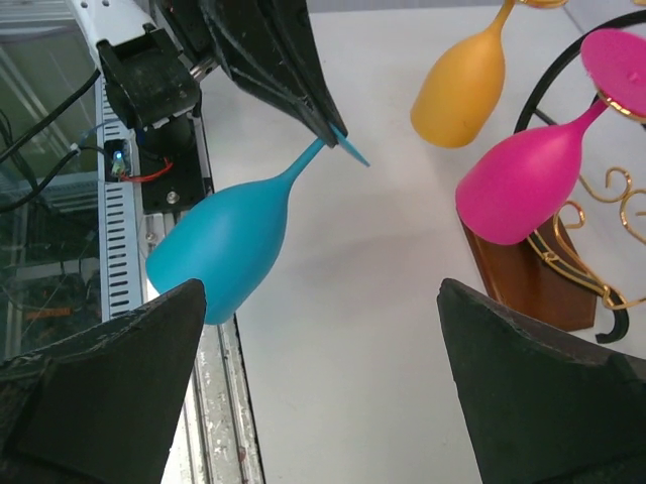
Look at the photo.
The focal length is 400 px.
further back: pixel <472, 253> or pixel <566, 72>: pixel <566, 72>
shallower of pixel <428, 454> and pixel <566, 285>: pixel <428, 454>
pixel <464, 93> depth (centimetres): 38
